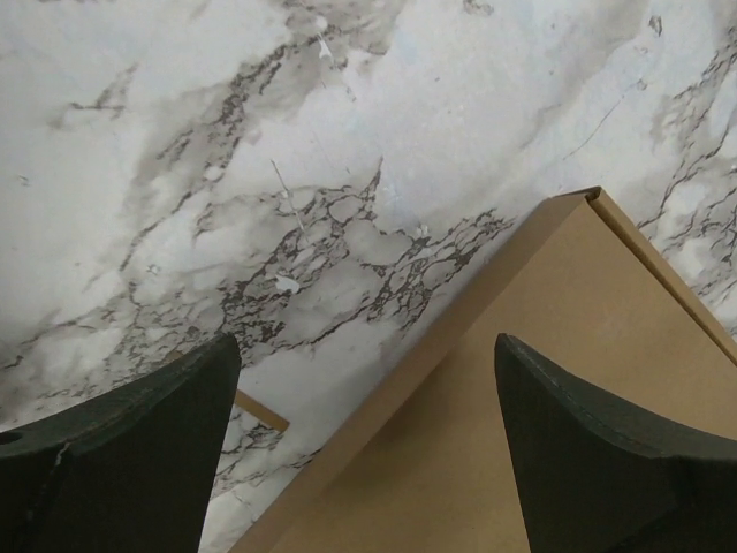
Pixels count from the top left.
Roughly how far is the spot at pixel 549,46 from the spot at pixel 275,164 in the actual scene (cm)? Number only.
11.8
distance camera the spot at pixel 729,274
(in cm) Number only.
21.7
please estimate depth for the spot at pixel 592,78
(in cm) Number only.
19.9
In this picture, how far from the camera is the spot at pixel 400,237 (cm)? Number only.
19.1
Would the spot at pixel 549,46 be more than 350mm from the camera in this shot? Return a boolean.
False
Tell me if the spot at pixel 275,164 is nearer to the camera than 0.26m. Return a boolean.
True
